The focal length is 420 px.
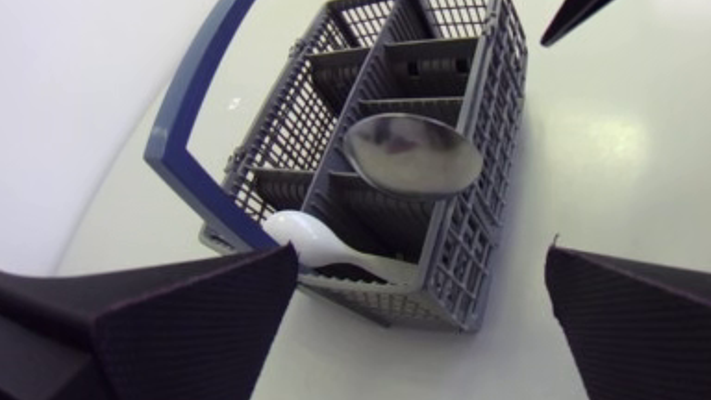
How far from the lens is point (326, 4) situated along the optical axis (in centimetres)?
32.0

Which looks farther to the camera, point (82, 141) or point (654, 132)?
point (82, 141)

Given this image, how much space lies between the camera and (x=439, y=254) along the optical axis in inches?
7.37

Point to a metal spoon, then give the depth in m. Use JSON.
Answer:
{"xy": [408, 150], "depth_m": 0.132}

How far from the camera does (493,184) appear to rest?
23.1 cm

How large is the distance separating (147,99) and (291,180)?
587 millimetres

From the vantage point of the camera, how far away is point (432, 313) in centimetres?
21.6

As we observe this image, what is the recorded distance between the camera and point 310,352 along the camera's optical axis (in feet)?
1.02

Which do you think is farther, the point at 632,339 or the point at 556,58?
the point at 556,58

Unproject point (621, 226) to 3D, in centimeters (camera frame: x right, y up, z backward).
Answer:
(17.5, -2.3, -24.0)

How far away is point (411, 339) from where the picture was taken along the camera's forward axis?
0.28m

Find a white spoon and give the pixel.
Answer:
[299, 232]

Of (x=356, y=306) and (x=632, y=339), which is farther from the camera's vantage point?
(x=356, y=306)

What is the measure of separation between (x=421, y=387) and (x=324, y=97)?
228 mm

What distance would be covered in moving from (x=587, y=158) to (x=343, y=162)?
0.18 metres

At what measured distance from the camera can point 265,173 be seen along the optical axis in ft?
0.87

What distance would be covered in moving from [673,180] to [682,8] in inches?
7.89

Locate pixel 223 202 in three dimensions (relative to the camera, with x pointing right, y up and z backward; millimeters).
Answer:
(-53, -2, -164)

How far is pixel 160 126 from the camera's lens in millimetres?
145
